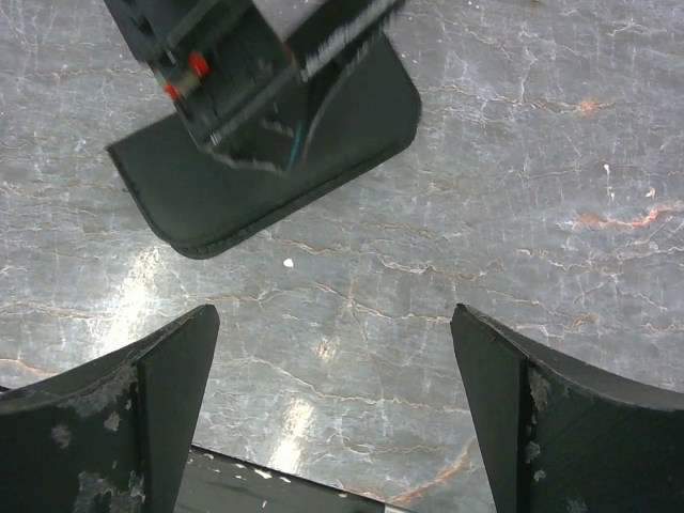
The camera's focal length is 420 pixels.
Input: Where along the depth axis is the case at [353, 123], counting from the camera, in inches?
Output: 12.1
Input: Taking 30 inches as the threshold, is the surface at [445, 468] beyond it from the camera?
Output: No.
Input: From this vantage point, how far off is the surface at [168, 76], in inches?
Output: 6.2
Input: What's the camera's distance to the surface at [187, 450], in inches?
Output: 4.8
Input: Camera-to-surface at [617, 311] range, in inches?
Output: 14.1
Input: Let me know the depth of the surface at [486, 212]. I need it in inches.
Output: 13.6
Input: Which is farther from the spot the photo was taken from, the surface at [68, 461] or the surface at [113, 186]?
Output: surface at [113, 186]
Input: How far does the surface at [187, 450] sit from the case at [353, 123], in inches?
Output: 9.8
